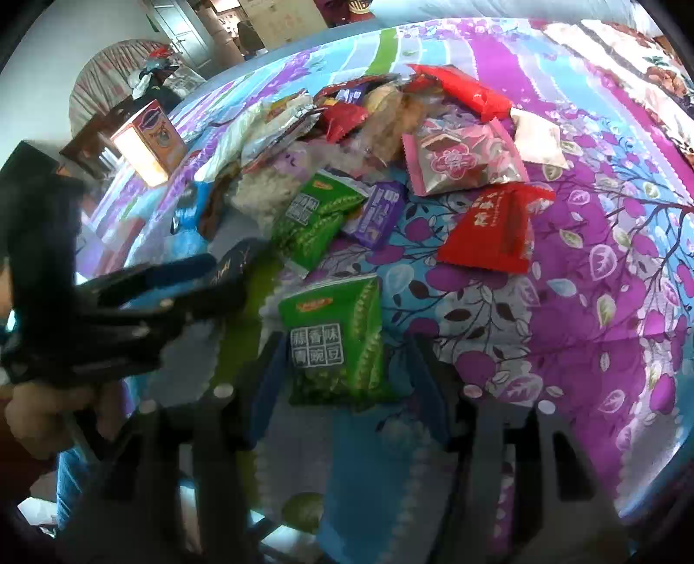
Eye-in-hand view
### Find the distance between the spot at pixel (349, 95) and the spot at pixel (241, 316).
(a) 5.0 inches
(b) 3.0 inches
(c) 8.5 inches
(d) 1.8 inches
(c)

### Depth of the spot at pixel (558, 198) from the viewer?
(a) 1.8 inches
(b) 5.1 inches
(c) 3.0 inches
(b)

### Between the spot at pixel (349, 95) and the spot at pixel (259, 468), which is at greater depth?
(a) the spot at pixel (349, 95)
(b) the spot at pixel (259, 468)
(a)

